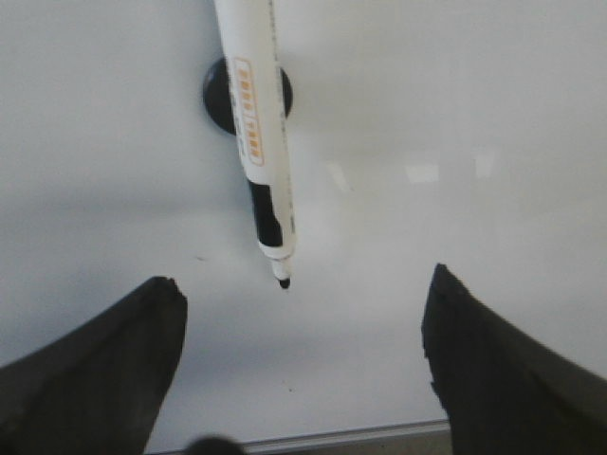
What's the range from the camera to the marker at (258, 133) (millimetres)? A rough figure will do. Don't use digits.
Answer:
One hundred forty-two millimetres
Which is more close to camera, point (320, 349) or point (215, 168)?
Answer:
Point (215, 168)
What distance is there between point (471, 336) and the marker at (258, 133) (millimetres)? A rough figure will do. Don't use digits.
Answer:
Eighty-four millimetres
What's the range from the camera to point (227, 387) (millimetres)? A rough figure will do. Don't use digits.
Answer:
Two hundred seventy-four millimetres
